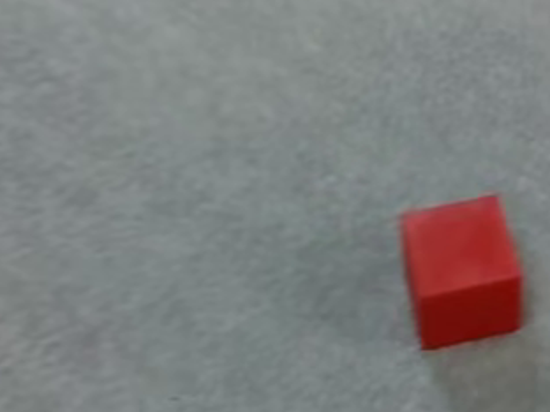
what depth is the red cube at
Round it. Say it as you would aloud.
Thirty-nine centimetres.
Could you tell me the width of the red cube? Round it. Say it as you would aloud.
Four centimetres.
